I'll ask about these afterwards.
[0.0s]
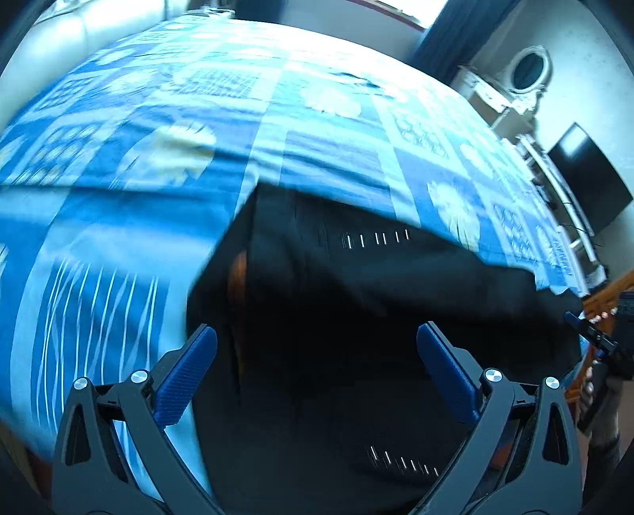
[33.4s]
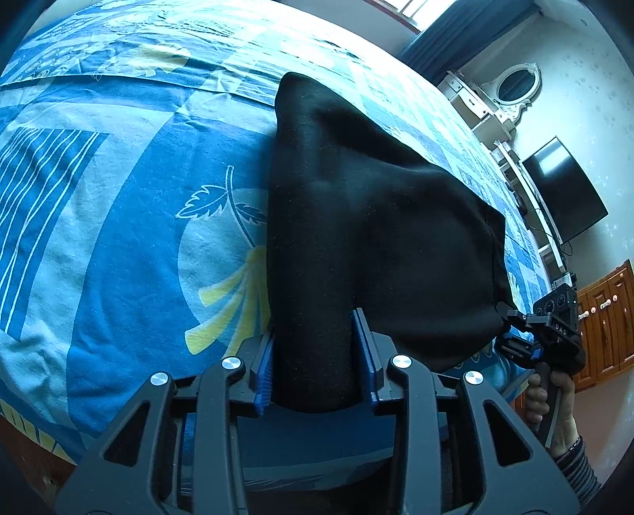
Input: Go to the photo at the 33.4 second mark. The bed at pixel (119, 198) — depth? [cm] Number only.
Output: 11.0
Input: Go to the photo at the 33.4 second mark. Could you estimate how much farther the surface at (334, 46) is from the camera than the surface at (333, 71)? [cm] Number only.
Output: 13.9
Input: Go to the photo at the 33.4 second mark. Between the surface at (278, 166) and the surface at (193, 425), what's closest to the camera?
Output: surface at (193, 425)
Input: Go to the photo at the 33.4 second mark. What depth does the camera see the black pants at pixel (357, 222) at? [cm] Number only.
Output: 12.7
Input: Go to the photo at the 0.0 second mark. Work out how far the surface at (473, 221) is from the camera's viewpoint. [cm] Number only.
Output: 35.9
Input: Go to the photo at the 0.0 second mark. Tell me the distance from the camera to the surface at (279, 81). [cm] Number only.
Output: 40.8
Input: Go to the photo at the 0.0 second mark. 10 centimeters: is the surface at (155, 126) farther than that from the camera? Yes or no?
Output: Yes.
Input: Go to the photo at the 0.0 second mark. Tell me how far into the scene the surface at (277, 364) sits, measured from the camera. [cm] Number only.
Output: 15.9
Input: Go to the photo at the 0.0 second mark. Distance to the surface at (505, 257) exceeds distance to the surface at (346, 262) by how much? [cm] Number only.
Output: 13.9
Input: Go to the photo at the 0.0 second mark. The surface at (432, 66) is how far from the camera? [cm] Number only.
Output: 205.8
